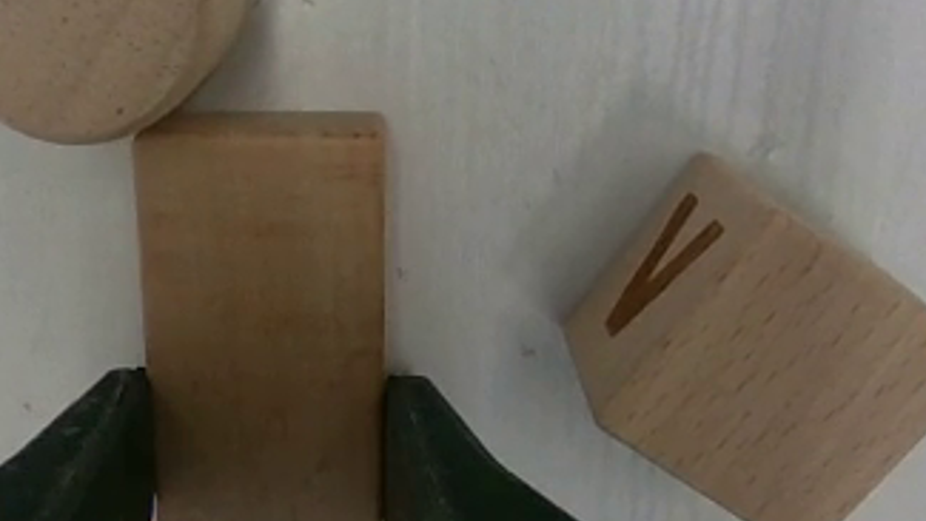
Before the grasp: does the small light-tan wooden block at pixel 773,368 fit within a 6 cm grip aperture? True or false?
true
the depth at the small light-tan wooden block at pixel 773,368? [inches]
5
